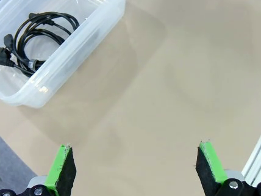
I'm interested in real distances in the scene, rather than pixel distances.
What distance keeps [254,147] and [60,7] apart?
533 mm

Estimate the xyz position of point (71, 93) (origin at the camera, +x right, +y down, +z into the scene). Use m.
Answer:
(-0.119, -0.009, 0.432)

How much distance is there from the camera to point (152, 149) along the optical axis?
1.288 feet

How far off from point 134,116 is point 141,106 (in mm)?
24

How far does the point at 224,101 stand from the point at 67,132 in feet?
1.022

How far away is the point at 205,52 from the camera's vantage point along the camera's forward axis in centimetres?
44.5

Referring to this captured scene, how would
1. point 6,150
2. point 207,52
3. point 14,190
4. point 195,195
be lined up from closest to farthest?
point 195,195, point 207,52, point 14,190, point 6,150

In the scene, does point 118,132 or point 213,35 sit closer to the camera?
point 118,132

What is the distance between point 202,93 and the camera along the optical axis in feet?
1.374

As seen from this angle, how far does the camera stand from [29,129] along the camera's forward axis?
41.3 centimetres

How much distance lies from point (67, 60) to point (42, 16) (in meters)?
0.157

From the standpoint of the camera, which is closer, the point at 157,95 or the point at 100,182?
the point at 100,182

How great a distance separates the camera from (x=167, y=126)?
1.325ft

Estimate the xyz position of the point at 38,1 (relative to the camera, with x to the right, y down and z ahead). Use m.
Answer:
(-0.216, -0.223, 0.451)

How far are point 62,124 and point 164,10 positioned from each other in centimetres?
33.6

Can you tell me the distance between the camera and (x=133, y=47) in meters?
0.455

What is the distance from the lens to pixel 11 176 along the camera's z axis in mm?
1226

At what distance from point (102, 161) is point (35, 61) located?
222mm

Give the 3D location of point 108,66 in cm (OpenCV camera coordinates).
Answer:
(-4.4, -6.4, 44.5)

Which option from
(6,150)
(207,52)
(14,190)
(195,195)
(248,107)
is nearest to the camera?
(195,195)

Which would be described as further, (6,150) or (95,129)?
(6,150)

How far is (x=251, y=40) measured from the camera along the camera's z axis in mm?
451

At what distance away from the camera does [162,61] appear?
443 millimetres
